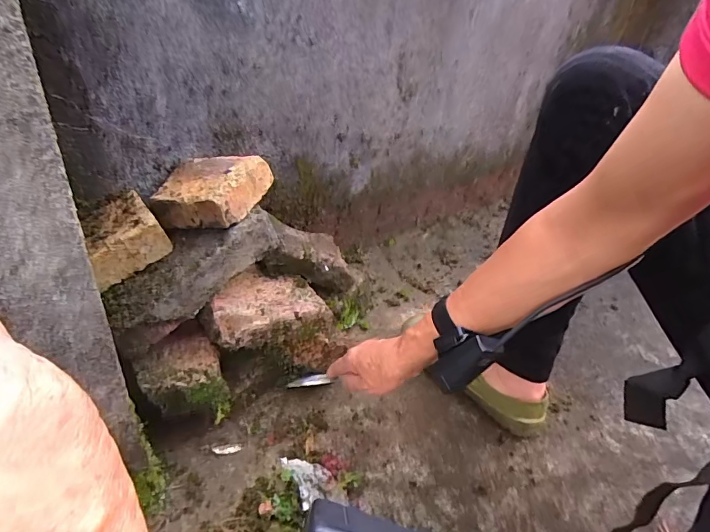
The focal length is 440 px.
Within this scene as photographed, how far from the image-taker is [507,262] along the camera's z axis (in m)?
0.385

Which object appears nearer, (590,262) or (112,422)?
(590,262)

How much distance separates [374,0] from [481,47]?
0.345 meters

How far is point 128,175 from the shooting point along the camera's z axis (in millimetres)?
553

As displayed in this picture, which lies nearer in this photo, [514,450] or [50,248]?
[50,248]

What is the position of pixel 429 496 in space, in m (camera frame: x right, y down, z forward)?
(0.089, 0.274, 0.521)

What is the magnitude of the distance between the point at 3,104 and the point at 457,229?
0.968 m

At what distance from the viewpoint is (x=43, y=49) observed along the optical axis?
0.434m

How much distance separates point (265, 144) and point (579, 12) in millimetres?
963

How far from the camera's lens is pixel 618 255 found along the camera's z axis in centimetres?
32.4

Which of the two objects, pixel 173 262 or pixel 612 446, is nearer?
pixel 173 262

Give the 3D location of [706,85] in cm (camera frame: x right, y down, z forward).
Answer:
(18.2, -9.4, 22.7)

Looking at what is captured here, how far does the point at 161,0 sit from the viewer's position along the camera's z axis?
1.577 feet

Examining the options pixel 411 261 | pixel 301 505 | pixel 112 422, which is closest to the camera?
pixel 112 422

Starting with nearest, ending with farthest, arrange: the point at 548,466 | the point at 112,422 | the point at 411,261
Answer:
the point at 112,422
the point at 548,466
the point at 411,261

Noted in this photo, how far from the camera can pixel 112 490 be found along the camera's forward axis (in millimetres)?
106

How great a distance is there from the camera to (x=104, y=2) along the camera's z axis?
0.449 metres

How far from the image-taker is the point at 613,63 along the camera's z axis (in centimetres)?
42.8

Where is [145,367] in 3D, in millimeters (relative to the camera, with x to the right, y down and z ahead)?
(-236, 114, 493)

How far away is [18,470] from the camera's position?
93 mm

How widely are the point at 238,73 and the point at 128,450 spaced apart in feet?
1.535

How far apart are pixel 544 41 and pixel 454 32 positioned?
356mm

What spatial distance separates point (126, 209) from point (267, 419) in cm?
31.7
